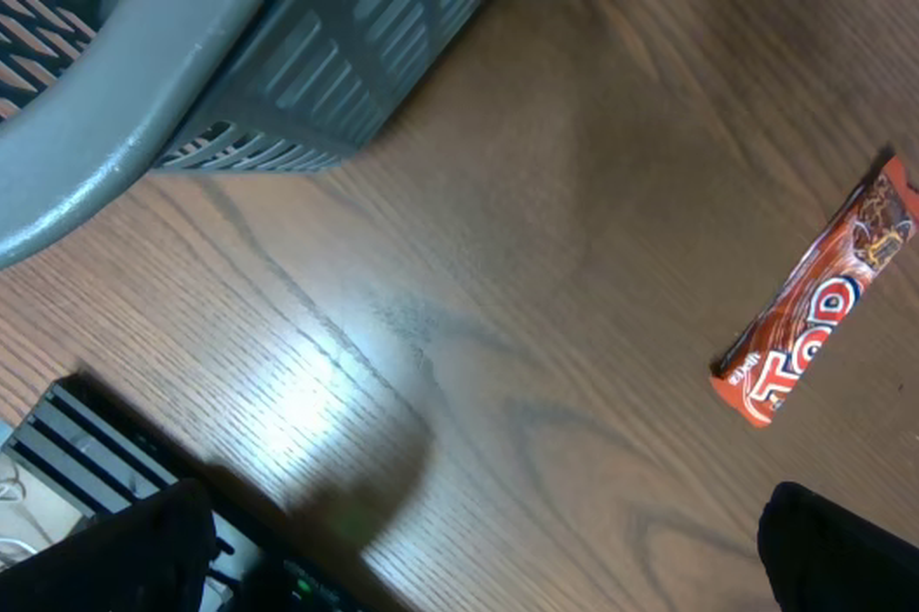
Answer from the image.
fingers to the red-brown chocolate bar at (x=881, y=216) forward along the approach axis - 26.9cm
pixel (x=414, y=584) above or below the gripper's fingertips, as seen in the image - Below
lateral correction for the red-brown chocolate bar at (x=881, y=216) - Right
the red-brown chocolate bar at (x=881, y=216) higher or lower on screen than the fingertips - Higher
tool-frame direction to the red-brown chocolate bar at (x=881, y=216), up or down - Down
